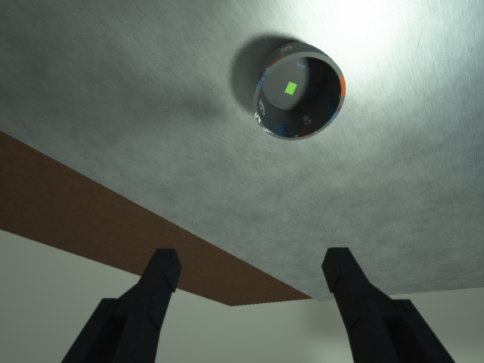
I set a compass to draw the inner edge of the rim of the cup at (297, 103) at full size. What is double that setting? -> 7.7 cm
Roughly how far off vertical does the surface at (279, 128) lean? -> 2°
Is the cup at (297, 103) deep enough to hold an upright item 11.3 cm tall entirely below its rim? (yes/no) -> no
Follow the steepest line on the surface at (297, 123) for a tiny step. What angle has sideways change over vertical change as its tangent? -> 4°
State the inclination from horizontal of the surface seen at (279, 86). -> 0°
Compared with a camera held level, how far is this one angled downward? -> 43°
